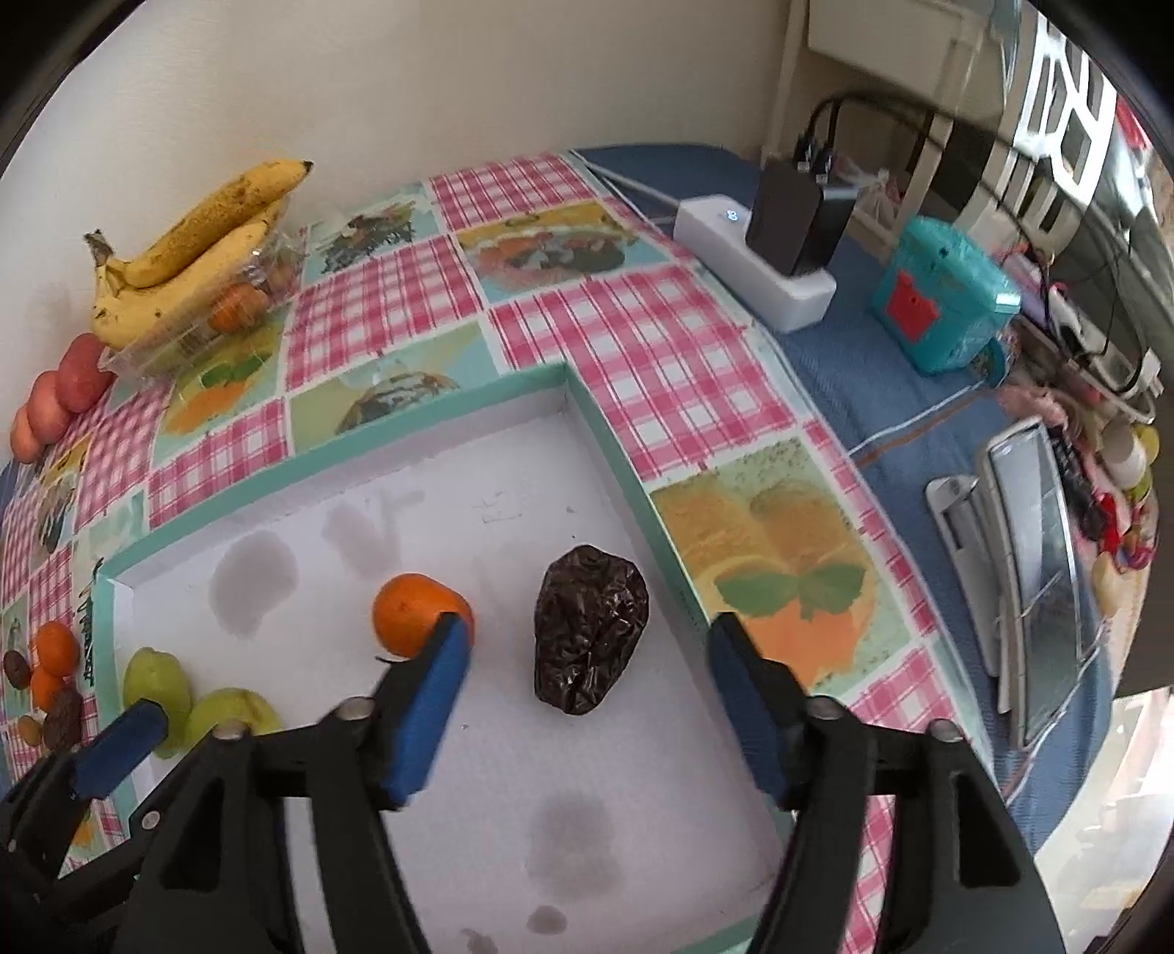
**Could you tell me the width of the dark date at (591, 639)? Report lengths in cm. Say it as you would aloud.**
Four centimetres.

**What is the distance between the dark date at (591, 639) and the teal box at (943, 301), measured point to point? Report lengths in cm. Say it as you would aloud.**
Twenty-seven centimetres.

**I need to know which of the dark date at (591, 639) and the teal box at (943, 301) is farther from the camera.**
The teal box.

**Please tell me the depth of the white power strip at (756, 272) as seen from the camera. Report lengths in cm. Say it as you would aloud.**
Twenty-three centimetres.

